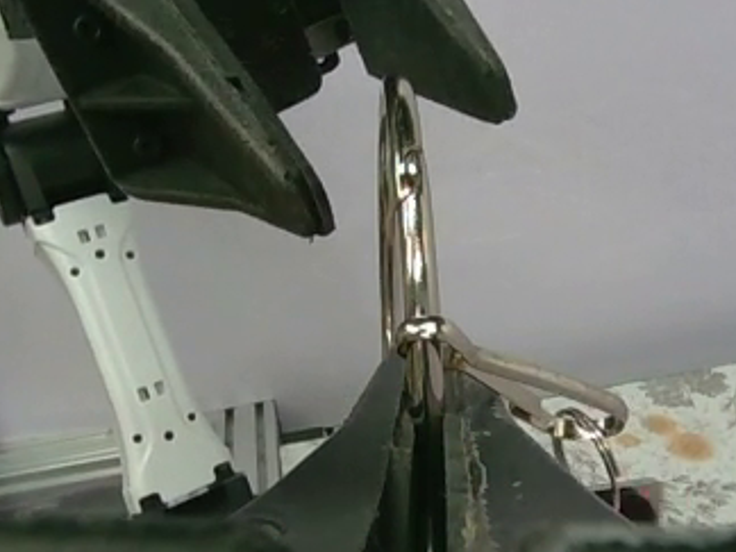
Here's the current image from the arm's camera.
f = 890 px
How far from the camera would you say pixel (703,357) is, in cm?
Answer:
96.0 cm
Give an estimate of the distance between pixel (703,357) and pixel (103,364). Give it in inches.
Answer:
26.4 in
